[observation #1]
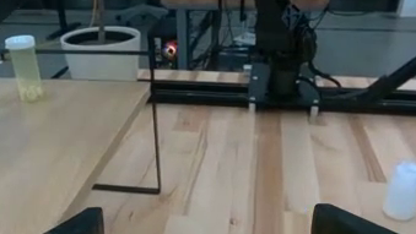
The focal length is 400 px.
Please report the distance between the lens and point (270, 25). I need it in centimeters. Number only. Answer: 65.5
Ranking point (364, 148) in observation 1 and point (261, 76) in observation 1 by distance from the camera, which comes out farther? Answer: point (261, 76) in observation 1
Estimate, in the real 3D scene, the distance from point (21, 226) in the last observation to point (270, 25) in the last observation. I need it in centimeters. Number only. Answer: 52.4
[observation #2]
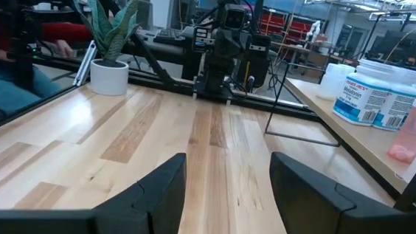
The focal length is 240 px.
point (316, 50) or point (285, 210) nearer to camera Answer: point (285, 210)
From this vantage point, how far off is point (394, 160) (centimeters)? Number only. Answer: 24.9
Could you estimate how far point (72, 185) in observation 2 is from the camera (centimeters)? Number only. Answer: 31.2
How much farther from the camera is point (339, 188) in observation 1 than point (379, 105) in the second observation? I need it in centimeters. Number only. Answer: 18.5
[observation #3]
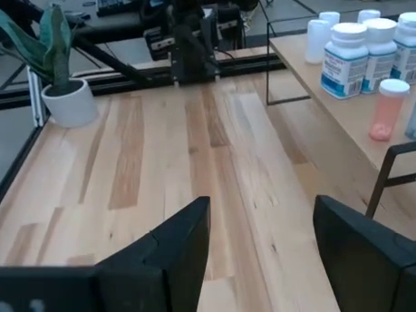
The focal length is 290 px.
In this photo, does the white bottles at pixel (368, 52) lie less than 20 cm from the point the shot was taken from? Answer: No.
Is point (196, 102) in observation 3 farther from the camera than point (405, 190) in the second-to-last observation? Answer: Yes.
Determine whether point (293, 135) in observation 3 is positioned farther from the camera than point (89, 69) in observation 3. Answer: No.
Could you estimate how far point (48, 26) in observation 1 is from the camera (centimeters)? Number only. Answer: 457.3
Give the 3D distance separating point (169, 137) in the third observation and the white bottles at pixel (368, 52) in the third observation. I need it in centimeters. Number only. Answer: 38.9
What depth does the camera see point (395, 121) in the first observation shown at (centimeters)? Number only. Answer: 69.7
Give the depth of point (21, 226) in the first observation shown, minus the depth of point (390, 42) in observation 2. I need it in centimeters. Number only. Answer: -271.3
